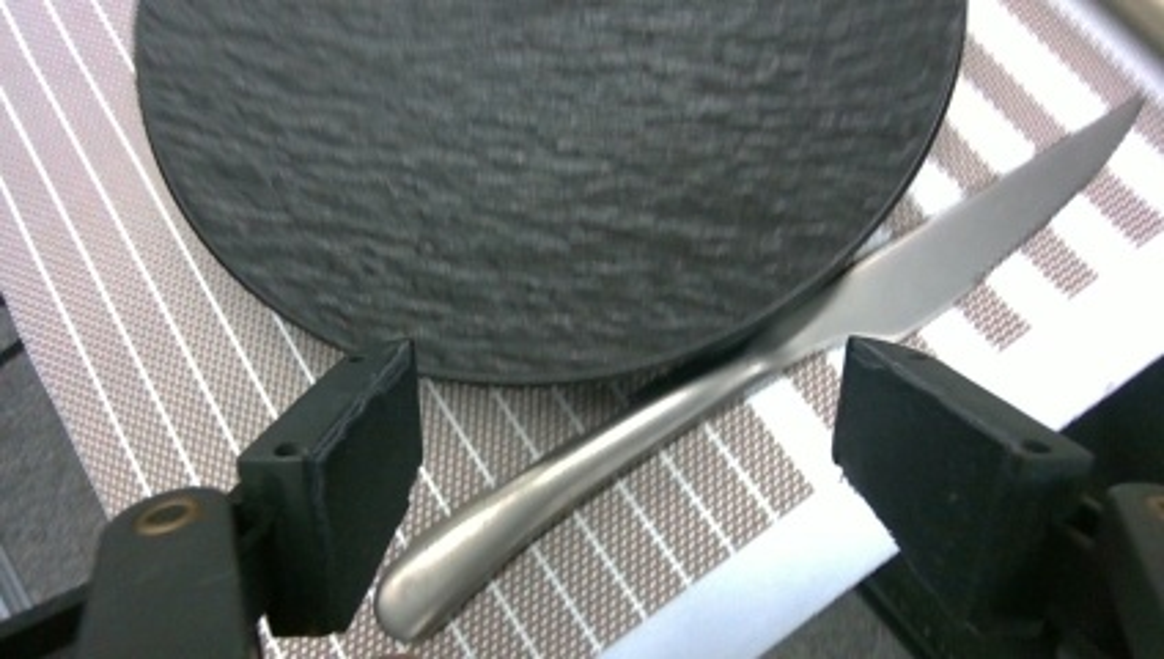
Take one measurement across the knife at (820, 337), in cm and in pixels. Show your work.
True size ≈ 22.2 cm
Edges: (380, 612), (1111, 156)
Apparent size = √((1111 − 380)² + (612 − 156)²) = 862 px
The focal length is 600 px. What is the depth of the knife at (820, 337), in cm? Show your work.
Depth = focal length × true size / apparent size = 600 × 22.2 / 862 = 15.5 cm
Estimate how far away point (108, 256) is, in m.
0.17
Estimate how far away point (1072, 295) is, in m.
0.15
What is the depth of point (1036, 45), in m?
0.16
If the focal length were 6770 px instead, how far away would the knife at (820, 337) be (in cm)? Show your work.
Depth = focal length × true size / apparent size = 6770 × 22.2 / 862 = 174.4 cm
